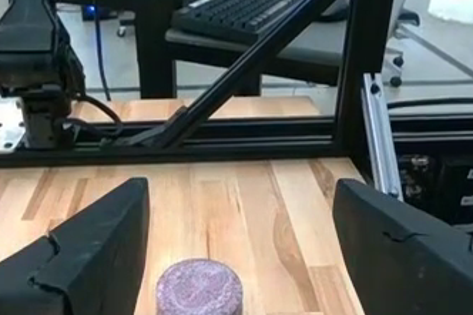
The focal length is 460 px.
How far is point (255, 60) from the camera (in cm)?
49.9
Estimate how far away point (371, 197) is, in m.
0.094
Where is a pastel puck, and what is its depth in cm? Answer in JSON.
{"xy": [198, 304], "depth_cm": 31.1}
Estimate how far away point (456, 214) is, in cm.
57.9
